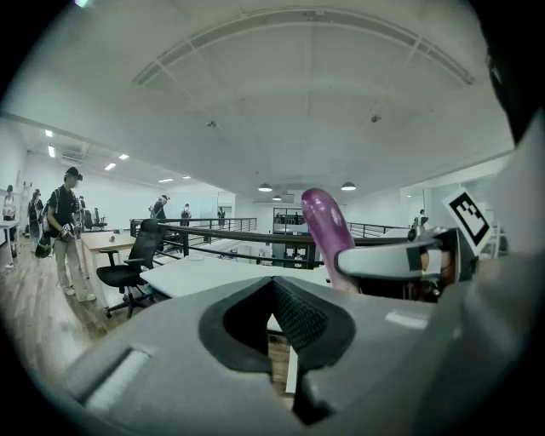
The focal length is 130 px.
**Question:** what depth is pixel [357, 160] at
a: 3.9 metres b: 8.6 metres
**Answer:** a: 3.9 metres

**Question:** Judging from the image, how far is pixel [283, 119] from pixel [205, 134]?
a: 1.5 metres b: 2.1 metres
**Answer:** b: 2.1 metres

**Question:** Tell me the distance between pixel [357, 160] and pixel [347, 263].
a: 5.3 metres b: 3.1 metres c: 1.8 metres d: 1.0 metres
**Answer:** a: 5.3 metres

**Question:** For this image, determine the depth of pixel [347, 263].
**Answer:** 0.1 metres

**Question:** Which is closest to the camera between pixel [171, 166] and pixel [205, 134]?
a: pixel [205, 134] b: pixel [171, 166]
**Answer:** b: pixel [171, 166]

**Question:** Distance of pixel [283, 119] from the lens?
a: 5.1 metres b: 2.8 metres
**Answer:** b: 2.8 metres

**Question:** Roughly how far is pixel [220, 109] from pixel [171, 166] in the actual scene?
a: 1.8 metres b: 3.4 metres
**Answer:** a: 1.8 metres

**Question:** Need depth of pixel [220, 109] from the camera.
a: 5.8 metres b: 3.7 metres c: 9.0 metres d: 2.3 metres
**Answer:** d: 2.3 metres

